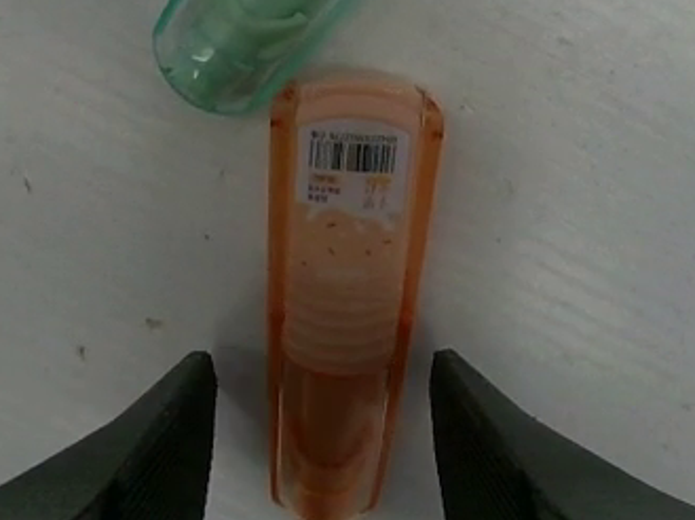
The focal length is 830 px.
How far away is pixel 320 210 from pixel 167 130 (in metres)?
0.03

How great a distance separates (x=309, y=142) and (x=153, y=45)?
0.03 meters

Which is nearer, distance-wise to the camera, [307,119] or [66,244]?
[307,119]

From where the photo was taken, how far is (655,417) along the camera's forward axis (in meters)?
0.16

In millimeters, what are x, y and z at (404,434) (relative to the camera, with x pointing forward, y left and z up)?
(160, -11, -33)

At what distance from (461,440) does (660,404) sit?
0.06 metres

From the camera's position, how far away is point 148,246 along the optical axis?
14.6 centimetres

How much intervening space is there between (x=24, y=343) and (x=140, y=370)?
0.02 metres

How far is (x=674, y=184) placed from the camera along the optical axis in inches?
5.50

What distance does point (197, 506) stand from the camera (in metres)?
0.13

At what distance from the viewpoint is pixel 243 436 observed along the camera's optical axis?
6.33 inches

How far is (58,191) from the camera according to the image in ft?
0.47

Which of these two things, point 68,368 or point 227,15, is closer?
point 227,15

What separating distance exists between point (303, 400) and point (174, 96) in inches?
2.19

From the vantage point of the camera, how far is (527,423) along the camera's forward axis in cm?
10.8

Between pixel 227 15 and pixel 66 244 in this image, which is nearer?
pixel 227 15

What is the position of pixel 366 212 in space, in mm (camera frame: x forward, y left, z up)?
(128, -3, 7)

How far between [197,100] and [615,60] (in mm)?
66

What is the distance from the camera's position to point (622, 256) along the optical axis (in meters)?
0.14

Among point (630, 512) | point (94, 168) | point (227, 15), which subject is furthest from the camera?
point (94, 168)

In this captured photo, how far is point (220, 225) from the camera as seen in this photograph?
0.473ft

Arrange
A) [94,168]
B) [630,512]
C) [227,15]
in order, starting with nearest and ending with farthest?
[630,512], [227,15], [94,168]

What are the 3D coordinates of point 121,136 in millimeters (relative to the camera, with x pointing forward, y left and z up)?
(138, 38, 21)
